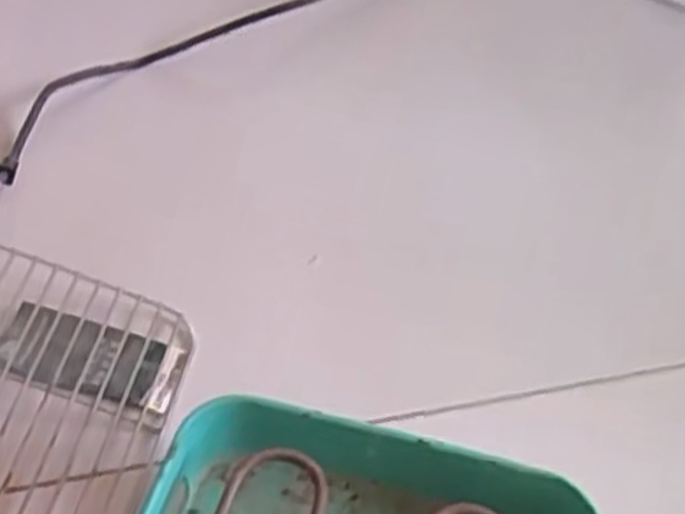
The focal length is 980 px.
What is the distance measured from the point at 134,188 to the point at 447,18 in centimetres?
29.4

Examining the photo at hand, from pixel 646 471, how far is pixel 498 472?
140 mm

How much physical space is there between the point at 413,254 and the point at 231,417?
11.75 inches

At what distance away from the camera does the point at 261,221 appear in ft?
2.514

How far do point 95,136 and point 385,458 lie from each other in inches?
15.02

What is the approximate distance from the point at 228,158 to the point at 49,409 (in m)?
0.282

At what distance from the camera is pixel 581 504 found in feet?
1.576

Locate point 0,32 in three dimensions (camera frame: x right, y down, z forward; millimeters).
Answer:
(-435, -284, 1241)

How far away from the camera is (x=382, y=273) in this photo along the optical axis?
77.3cm

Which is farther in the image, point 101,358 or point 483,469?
point 101,358

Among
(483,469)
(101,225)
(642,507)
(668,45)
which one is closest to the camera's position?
(483,469)

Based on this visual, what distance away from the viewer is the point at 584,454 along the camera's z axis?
0.585 meters

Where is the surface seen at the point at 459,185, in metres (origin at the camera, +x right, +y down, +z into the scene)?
(0.091, -0.055, 0.781)

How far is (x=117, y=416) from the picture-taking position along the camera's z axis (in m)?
0.576

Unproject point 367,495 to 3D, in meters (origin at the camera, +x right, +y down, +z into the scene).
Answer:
(0.013, 0.131, 0.533)

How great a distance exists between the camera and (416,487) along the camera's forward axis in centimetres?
51.2

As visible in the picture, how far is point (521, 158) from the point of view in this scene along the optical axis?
762 mm

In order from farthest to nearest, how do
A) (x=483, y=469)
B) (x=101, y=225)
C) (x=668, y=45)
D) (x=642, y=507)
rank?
(x=668, y=45) → (x=101, y=225) → (x=642, y=507) → (x=483, y=469)

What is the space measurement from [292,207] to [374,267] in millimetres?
80

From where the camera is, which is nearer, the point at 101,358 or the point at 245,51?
the point at 101,358

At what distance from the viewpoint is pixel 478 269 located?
2.500 ft

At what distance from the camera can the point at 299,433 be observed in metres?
0.511

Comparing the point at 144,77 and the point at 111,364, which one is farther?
the point at 144,77
